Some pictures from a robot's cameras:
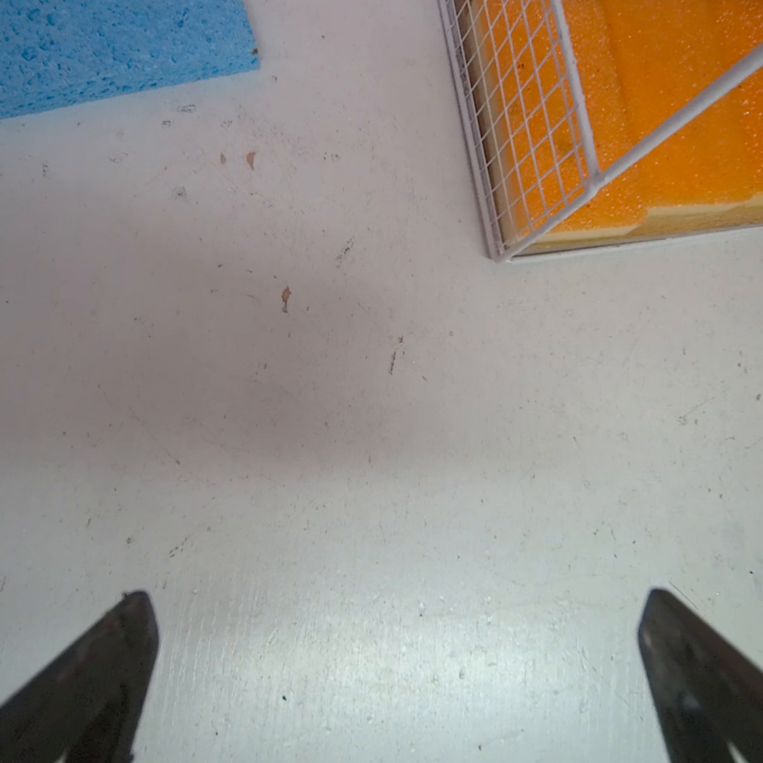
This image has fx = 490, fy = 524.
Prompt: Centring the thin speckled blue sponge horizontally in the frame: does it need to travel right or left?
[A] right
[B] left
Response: A

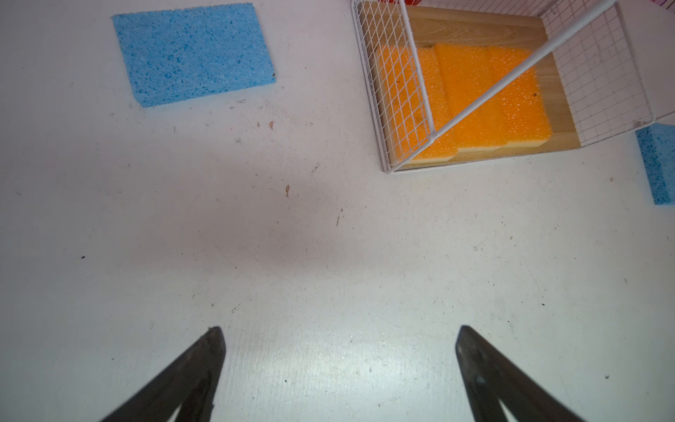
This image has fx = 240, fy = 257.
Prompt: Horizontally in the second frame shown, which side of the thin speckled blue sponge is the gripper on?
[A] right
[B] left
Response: A

